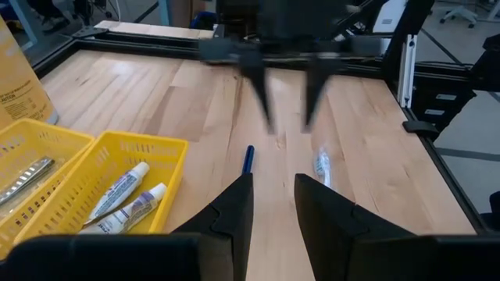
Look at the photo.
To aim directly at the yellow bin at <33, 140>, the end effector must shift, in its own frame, down.
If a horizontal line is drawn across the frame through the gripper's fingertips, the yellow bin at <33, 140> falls above it.
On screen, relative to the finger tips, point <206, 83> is higher.
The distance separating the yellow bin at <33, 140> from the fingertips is 376 mm.
